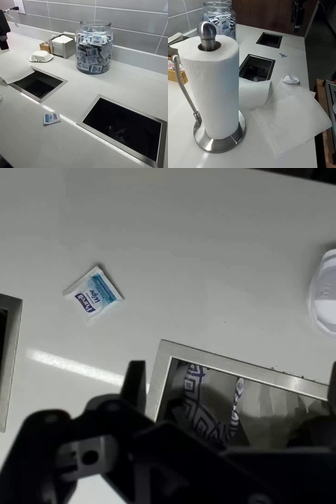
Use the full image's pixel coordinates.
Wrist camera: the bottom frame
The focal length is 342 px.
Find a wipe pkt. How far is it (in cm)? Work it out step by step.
Position in the image: (93, 294)
Edges: (80, 306), (110, 281)
Span in the image = sqrt((110 - 80)^2 + (306 - 281)^2) = 39 px
True span: about 5.0 cm
Distance from the camera = focal length * true span / span in the image = 342 * 5.0 / 39 = 43.8 cm
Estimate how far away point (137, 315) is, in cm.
40.9
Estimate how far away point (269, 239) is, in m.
0.37
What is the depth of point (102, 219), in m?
0.40
